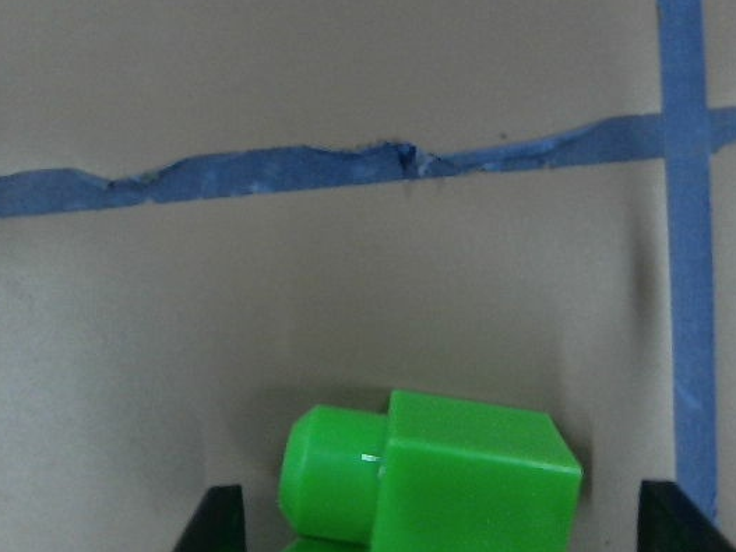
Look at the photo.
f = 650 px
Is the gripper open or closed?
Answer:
The gripper is open.
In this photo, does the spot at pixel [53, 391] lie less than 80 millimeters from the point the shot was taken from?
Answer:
No.
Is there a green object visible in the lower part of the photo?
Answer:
Yes, a green object is visible in the lower part of the photo.
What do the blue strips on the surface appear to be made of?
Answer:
The blue strips appear to be made of adhesive tape.
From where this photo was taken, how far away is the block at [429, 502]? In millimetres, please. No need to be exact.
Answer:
125 millimeters.
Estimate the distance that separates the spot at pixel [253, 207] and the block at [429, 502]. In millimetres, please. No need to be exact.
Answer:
75 millimeters.
